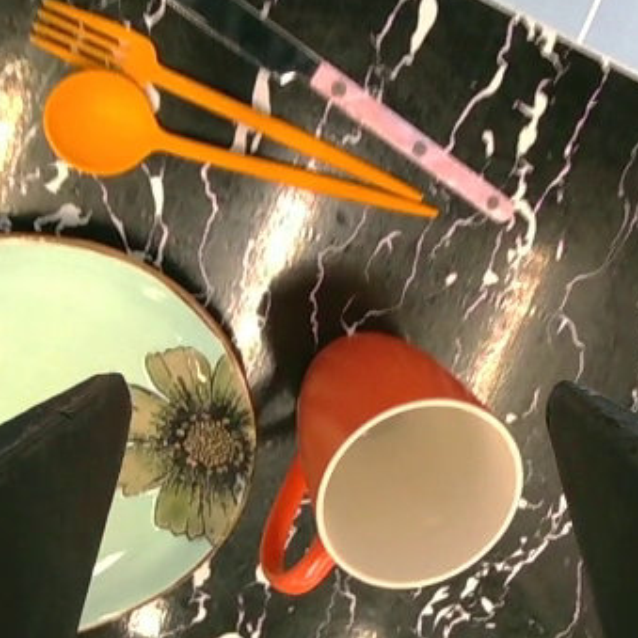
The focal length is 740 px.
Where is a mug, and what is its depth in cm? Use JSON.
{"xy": [407, 471], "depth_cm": 34.0}
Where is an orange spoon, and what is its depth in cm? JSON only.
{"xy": [102, 123], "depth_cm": 29.6}
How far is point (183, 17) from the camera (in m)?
0.301
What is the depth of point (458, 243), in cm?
36.0
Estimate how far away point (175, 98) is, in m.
0.310
